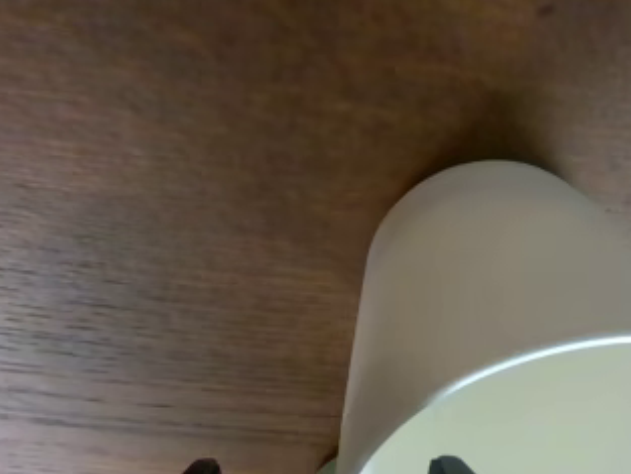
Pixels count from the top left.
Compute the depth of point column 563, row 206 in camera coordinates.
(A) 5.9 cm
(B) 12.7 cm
B

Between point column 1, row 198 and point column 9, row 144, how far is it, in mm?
15 mm

